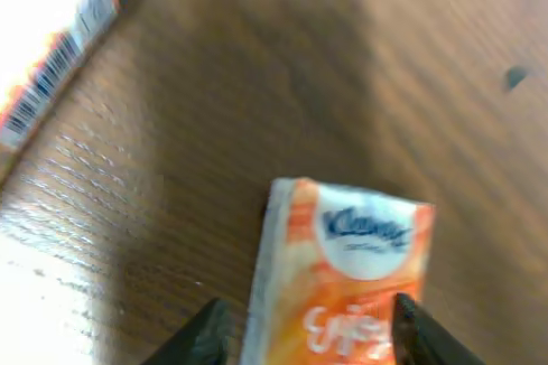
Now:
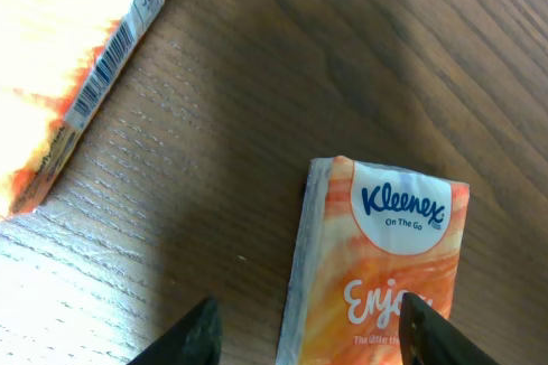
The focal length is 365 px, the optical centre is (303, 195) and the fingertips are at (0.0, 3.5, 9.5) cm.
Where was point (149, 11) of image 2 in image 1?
[98, 22]
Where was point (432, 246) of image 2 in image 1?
[395, 270]
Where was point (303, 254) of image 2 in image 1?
[263, 279]
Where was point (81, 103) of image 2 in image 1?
[15, 120]
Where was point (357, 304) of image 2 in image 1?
[318, 332]
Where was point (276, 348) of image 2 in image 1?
out of view
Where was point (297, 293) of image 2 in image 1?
[257, 320]
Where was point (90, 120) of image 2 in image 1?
[28, 137]
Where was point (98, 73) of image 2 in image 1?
[36, 88]
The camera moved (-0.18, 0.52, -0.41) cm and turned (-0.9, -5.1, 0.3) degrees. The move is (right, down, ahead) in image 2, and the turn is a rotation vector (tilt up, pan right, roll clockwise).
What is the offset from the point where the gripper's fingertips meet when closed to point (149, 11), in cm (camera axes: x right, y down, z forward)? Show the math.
In image 1: (98, 22)
Lens distortion: small, but the point shifts too little to triangulate reliably
Estimated depth ≈ 10.0 cm
Right of the camera = (x − centre x) × depth ÷ focal length = (149 − 303) × 10.0 ÷ 365 = -4.2 cm
Down from the camera = (y − centre y) × depth ÷ focal length = (11 − 195) × 10.0 ÷ 365 = -5.0 cm
From the fingertips = (right, down, depth) − fingertips = (-4.2, -5.0, 10.0) − (0.0, 3.5, 9.5) = (-4.2, -8.5, 0.5) cm
Between the fingers? no
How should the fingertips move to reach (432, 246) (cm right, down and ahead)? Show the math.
In image 1: (395, 270)
Lens distortion: small
Corrected for the turn = (395, 270) rotated by (0.9, 5.1, -0.3) degrees = (430, 265)
Disparity in y = 265 − 246 = 19 px
Pixels from centre = 265 − 195 = 70 px
Depth = (focal length × move down − pixels from centre × move ahead) ÷ disparity = (365 × 0.52 − 70 × (-0.41)) ÷ 19 = (189.8 − (-28.7)) ÷ 19 = 218.5 ÷ 19 = 11.5 cm
Right of the camera = (x − centre x) × depth ÷ focal length = (432 − 303) × 11.5 ÷ 365 = 4.1 cm
Down from the camera = (y − centre y) × depth ÷ focal length = (246 − 195) × 11.5 ÷ 365 = 1.6 cm
From the fingertips = (right, down, depth) − fingertips = (4.1, 1.6, 11.5) − (0.0, 3.5, 9.5) = (4.1, -1.9, 2.0) cm
Between the fingers? no
